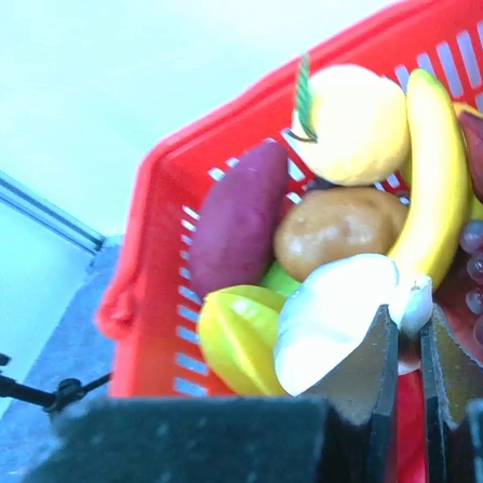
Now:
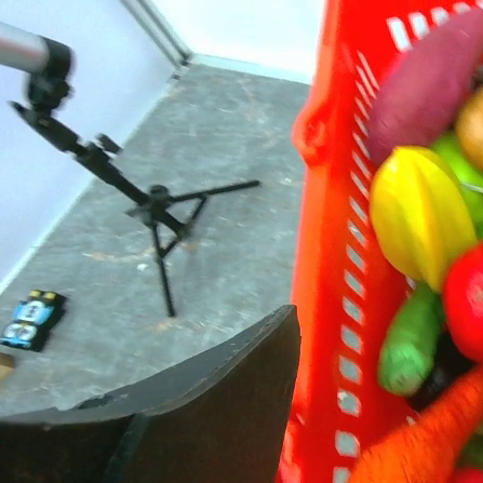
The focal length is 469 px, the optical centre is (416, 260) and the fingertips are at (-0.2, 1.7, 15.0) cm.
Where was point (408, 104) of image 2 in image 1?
[211, 249]
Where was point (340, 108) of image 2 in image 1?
[155, 270]
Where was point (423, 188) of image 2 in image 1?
[237, 325]
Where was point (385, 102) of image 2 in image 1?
[194, 252]
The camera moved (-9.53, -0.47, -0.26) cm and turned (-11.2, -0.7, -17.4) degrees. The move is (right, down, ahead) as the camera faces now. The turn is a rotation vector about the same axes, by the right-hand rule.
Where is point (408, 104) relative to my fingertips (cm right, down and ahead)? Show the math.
Match in image 1: (211, 249)
Lens distortion: small
Without the rotation = (211, 249) rotated by (11.2, 0.7, 17.4) degrees = (237, 95)
Disparity in x = 237 - 408 = -171 px
Pixels from centre = 237 - 416 = -179 px
Depth = (focal length * move right - pixels from centre * move ahead) / disparity = (469 * (-9.53) - (-179) * (-0.26)) / (-171) = (-4469.57 - 46.54) / (-171) = -4516.11 / (-171) = 26.4 cm
Right of the camera = (x - centre x) * depth / focal length = (408 - 416) * 26.4 / 469 = -0.5 cm
Down from the camera = (y - centre y) * depth / focal length = (104 - 260) * 26.4 / 469 = -8.8 cm
Offset = (right, down, depth) - fingertips = (-0.5, -8.8, 26.4) - (-0.2, 1.7, 15.0) = (-0.3, -10.5, 11.4) cm
Would the fingertips close on that exact spot? no
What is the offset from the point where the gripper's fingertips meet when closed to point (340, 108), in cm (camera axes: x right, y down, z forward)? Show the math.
Match in image 1: (155, 270)
Lens distortion: small
Without the rotation = (155, 270) rotated by (11.2, 0.7, 17.4) degrees = (177, 99)
Disparity in x = 177 - 340 = -163 px
Pixels from centre = 177 - 416 = -239 px
Depth = (focal length * move right - pixels from centre * move ahead) / disparity = (469 * (-9.53) - (-239) * (-0.26)) / (-163) = (-4469.57 - 62.14) / (-163) = -4531.71 / (-163) = 27.8 cm
Right of the camera = (x - centre x) * depth / focal length = (340 - 416) * 27.8 / 469 = -4.5 cm
Down from the camera = (y - centre y) * depth / focal length = (108 - 260) * 27.8 / 469 = -9.0 cm
Offset = (right, down, depth) - fingertips = (-4.5, -9.0, 27.8) - (-0.2, 1.7, 15.0) = (-4.3, -10.7, 12.8) cm
Would the fingertips close on that exact spot? no
